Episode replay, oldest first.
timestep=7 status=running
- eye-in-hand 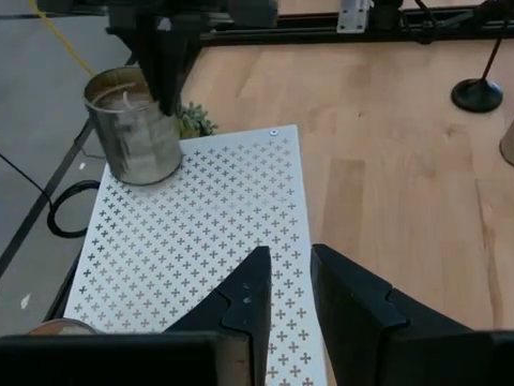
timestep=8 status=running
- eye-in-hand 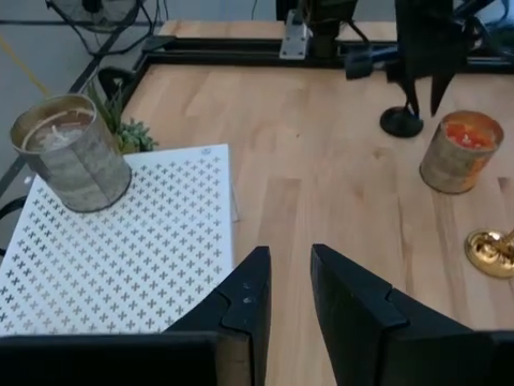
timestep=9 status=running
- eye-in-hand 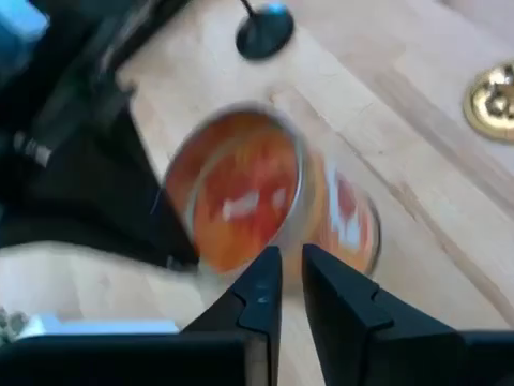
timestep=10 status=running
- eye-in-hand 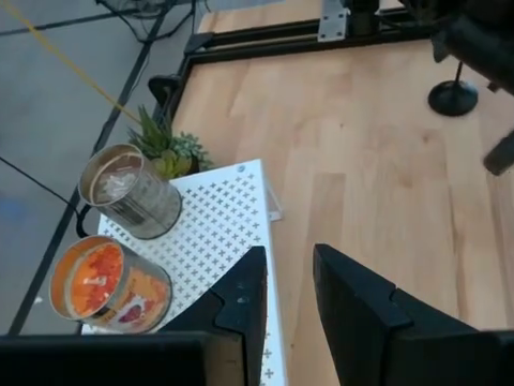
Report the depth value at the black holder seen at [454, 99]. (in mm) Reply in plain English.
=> 538 millimeters, roughly.
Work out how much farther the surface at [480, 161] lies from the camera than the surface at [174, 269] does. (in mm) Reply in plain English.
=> Approximately 108 millimeters.
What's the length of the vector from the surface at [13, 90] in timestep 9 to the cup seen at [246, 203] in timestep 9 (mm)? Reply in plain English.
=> The distance is about 89 millimeters.
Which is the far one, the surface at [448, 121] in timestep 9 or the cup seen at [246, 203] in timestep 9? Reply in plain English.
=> Looks like the surface at [448, 121] in timestep 9.
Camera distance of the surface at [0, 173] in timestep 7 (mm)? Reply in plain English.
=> Approximately 1919 millimeters.
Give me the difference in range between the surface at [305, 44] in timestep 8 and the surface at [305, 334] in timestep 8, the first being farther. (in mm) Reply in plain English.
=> by 310 millimeters
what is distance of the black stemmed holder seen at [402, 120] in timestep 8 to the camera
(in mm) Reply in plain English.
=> Roughly 577 millimeters from the viewpoint.
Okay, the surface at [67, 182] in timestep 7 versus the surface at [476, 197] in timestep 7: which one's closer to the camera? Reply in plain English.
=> The surface at [476, 197] in timestep 7 is closest.
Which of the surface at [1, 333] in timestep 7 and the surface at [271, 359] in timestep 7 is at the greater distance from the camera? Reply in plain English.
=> the surface at [1, 333] in timestep 7
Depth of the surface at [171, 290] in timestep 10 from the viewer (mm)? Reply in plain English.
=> Depth: 366 millimeters.
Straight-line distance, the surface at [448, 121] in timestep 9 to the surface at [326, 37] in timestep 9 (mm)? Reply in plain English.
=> 153 millimeters or so.
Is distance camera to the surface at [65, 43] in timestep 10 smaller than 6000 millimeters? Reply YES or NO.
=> YES
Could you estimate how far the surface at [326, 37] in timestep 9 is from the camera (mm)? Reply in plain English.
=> 354 millimeters, roughly.
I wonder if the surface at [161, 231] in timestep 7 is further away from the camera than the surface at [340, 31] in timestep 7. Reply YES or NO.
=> NO
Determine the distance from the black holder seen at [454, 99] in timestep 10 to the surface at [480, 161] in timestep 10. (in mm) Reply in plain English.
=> Looks like 113 millimeters.
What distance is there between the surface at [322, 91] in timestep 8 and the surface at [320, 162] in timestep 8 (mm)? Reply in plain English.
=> 176 millimeters
